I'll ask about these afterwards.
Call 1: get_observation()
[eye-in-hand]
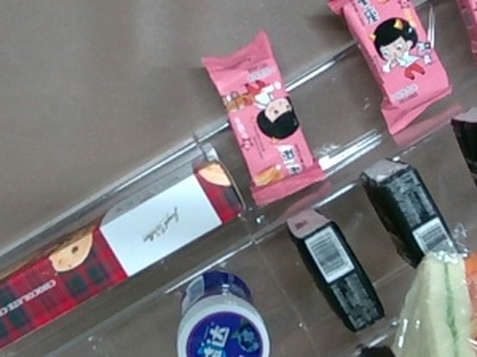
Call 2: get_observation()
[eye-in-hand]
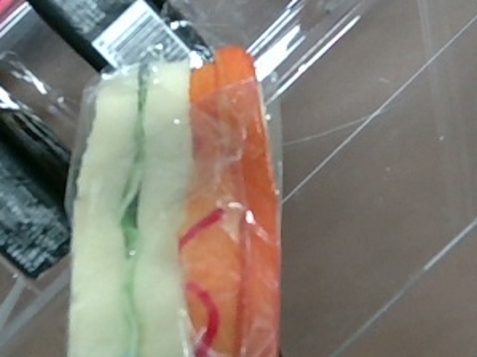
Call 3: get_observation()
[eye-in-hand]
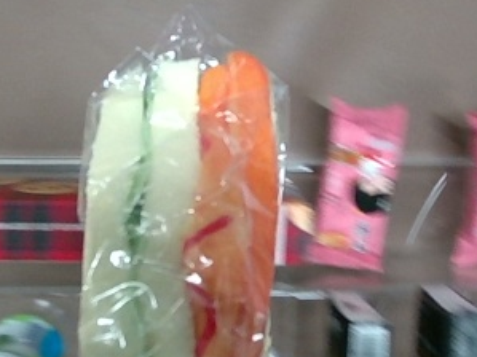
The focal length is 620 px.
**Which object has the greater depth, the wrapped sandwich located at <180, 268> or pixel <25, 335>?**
pixel <25, 335>

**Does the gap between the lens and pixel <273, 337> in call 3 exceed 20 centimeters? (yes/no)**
yes

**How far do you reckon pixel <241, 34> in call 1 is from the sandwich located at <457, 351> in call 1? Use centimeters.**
around 30.1 centimeters

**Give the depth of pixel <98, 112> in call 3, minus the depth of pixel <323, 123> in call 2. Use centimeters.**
-17.2 centimeters

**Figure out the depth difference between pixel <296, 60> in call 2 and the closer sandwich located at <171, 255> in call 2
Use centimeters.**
around 19.2 centimeters

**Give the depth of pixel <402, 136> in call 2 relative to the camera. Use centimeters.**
around 33.3 centimeters

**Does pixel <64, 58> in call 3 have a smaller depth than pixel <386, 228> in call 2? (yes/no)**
no

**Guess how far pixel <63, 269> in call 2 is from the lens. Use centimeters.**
around 19.1 centimeters

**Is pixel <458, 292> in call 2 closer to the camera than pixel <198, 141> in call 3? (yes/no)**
no

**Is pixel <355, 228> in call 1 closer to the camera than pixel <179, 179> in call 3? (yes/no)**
no

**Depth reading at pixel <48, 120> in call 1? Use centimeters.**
around 51.4 centimeters

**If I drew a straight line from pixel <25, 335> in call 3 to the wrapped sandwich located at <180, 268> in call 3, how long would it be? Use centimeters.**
around 29.0 centimeters

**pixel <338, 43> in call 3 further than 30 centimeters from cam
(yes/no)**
yes

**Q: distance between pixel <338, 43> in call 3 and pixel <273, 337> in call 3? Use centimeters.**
around 24.1 centimeters

